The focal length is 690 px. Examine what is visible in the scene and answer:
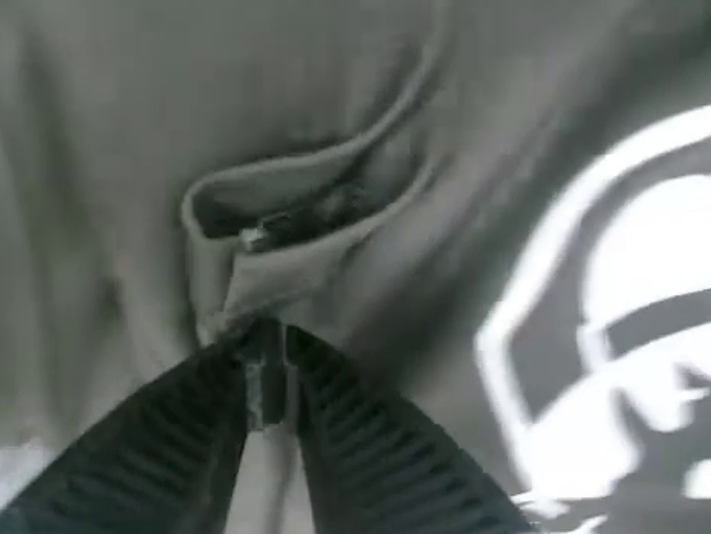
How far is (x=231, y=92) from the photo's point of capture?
0.412 feet

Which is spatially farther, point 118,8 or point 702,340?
point 702,340

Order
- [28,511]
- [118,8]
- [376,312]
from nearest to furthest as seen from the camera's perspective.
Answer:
[28,511]
[118,8]
[376,312]

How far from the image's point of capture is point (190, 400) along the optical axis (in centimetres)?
10.7

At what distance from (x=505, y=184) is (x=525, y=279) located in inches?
0.81

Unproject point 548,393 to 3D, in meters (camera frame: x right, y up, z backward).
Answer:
(0.041, -0.027, -0.150)

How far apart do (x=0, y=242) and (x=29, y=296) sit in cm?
1.2

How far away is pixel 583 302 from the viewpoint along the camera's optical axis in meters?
0.143

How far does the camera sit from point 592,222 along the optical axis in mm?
136

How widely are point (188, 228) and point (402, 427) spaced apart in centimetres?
5.5

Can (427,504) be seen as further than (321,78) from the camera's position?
No

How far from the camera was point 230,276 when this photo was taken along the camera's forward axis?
132 millimetres

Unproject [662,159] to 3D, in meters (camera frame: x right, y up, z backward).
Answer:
(0.058, 0.020, -0.133)

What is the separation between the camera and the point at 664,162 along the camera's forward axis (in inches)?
5.23

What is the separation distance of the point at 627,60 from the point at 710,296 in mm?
52

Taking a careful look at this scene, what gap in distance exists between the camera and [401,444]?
0.328ft

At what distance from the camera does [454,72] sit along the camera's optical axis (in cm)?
12.8

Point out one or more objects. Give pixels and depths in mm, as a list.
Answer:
- dark shirt (54, 92): 122 mm
